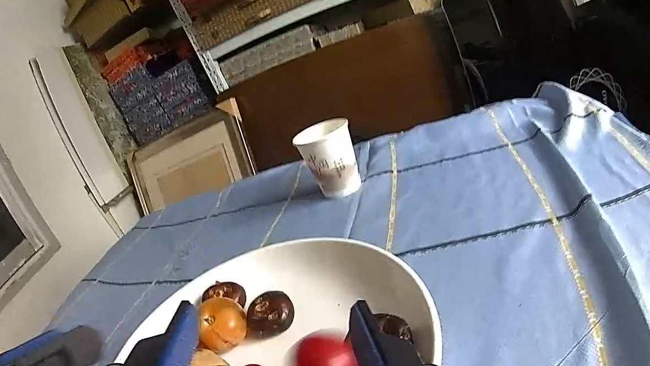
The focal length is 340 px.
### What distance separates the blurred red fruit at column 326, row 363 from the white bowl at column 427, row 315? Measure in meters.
About 0.073m apart.

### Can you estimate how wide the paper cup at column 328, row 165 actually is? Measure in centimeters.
Just about 6.2cm.

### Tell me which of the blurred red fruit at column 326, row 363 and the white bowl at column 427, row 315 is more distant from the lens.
Looks like the white bowl.

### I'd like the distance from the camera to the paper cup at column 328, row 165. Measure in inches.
Close to 15.9in.

